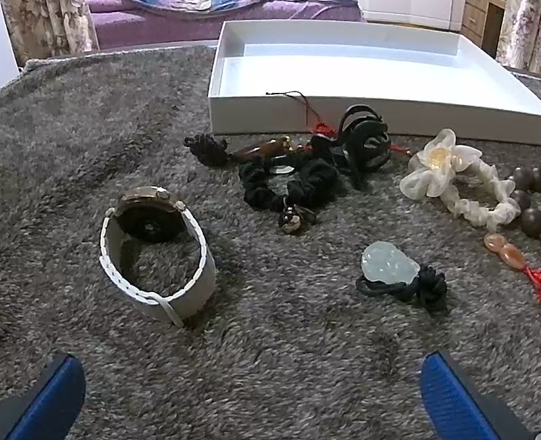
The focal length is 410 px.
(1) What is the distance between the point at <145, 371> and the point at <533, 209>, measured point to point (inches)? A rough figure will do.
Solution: Just about 10in.
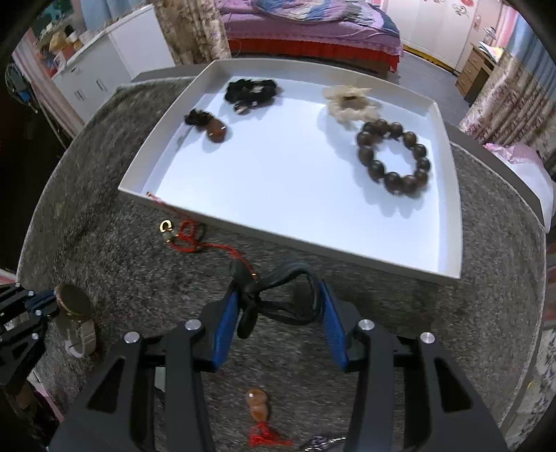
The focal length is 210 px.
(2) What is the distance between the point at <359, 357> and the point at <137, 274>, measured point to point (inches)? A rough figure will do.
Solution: Just about 8in.
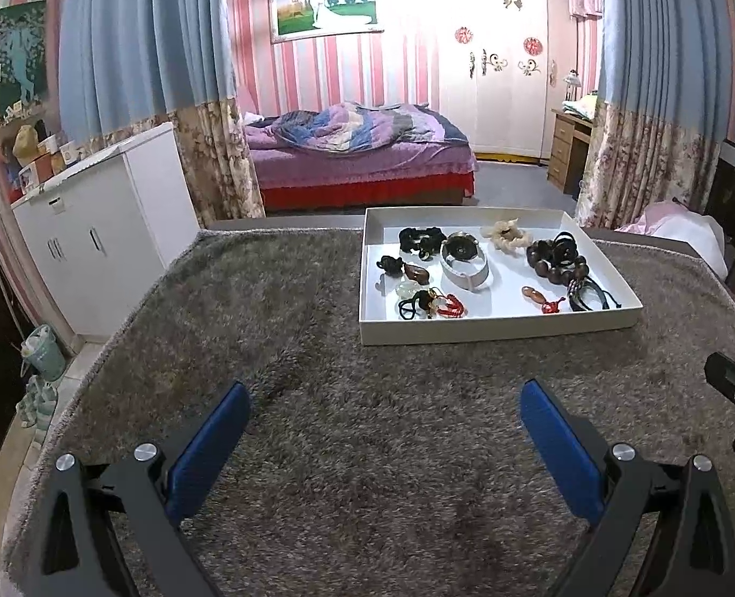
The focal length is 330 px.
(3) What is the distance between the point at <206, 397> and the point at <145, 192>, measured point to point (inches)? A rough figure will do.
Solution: Just about 39in.
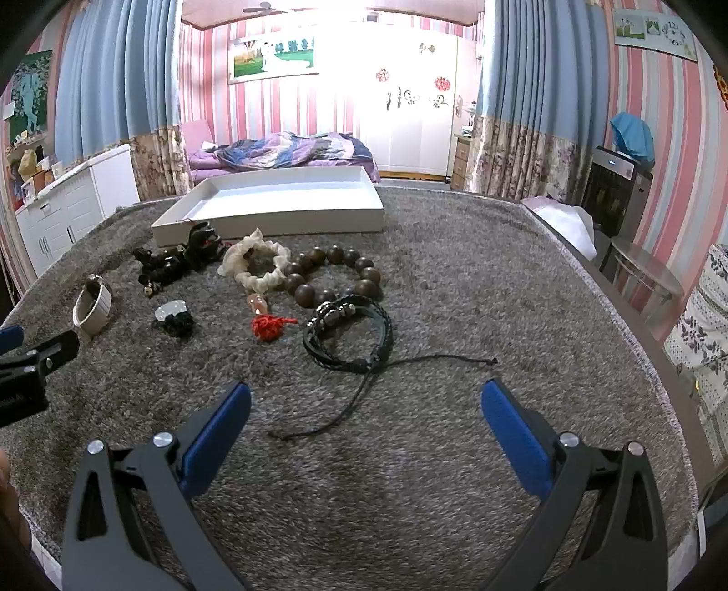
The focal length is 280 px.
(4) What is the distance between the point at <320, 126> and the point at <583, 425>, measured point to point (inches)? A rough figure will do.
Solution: Just about 167in.
